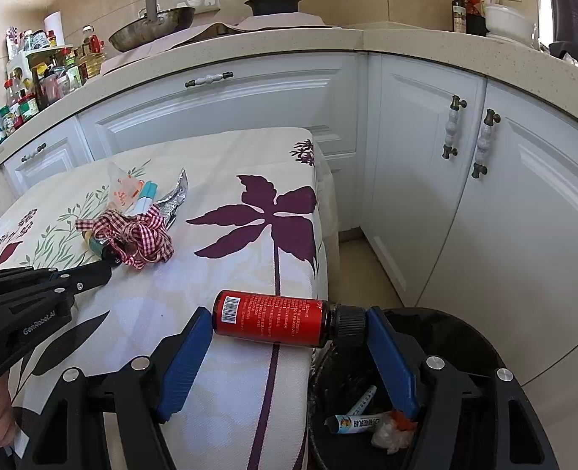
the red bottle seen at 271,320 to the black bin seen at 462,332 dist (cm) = 31.4
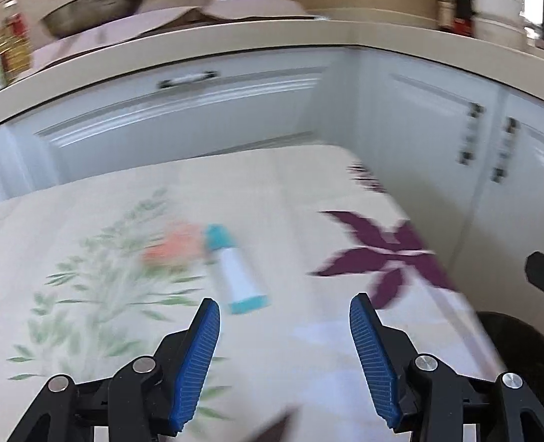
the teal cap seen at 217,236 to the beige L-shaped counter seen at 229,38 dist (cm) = 46.1
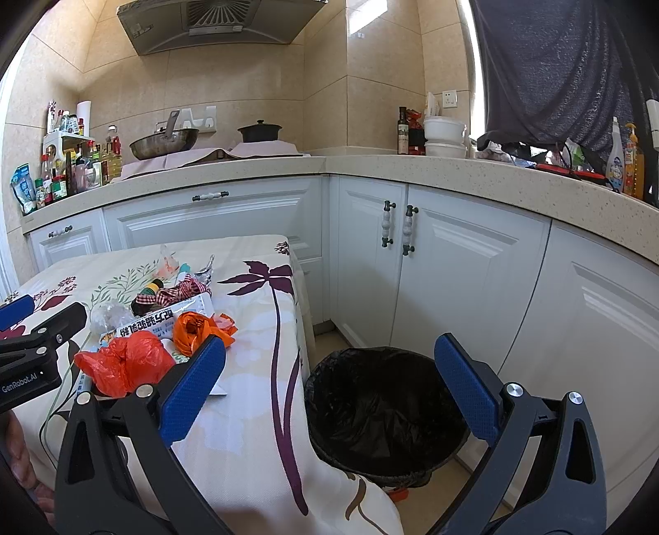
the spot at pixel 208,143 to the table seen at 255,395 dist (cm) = 130.4
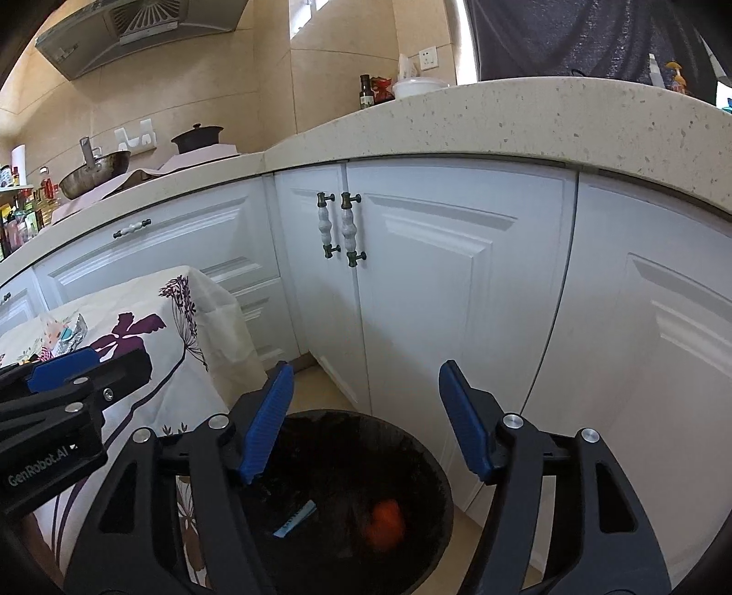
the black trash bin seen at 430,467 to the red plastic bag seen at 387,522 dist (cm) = 13.4
